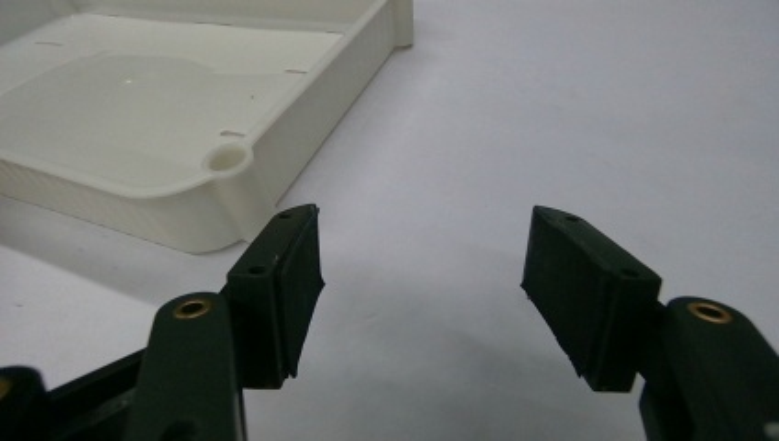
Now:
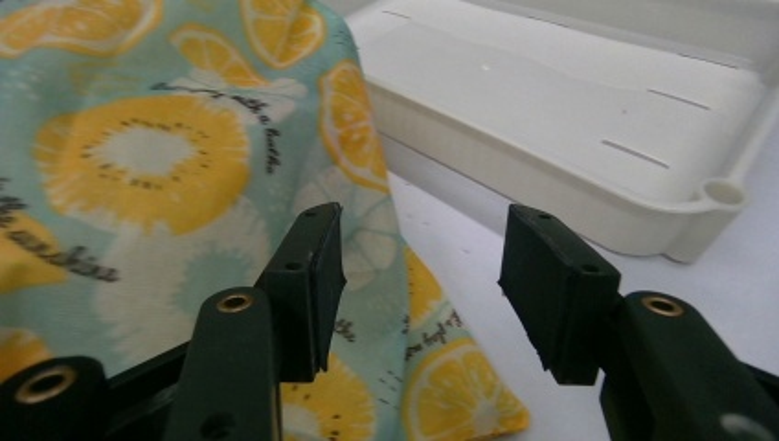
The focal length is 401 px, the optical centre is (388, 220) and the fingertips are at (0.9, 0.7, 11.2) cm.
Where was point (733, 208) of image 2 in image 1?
[230, 173]
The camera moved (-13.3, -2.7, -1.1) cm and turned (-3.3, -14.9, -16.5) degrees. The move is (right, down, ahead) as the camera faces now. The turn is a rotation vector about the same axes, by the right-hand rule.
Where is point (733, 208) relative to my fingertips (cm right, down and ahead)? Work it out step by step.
Same point in image 1: (230, 173)
Lens distortion: small
Corrected for the turn = (230, 173) rotated by (3.3, 14.9, 16.5) degrees = (361, 127)
Shift in x = 361 - 733 = -372 px
Pixels from centre = 361 - 388 = -27 px
Depth = (focal length × move right - pixels from centre × move ahead) / shift = (401 × (-13.3) - (-27) × (-1.1)) / (-372) = (-5333.3 - 29.7) / (-372) = -5363 / (-372) = 14.4 cm
Right of the camera = (x - centre x) × depth / focal length = (733 - 388) × 14.4 / 401 = 12.4 cm
Down from the camera = (y - centre y) × depth / focal length = (208 - 220) × 14.4 / 401 = -0.4 cm
From the fingertips = (right, down, depth) - fingertips = (12.4, -0.4, 14.4) - (0.9, 0.7, 11.2) = (11.5, -1.1, 3.2) cm
If I closed now, would that point be between the fingertips? no
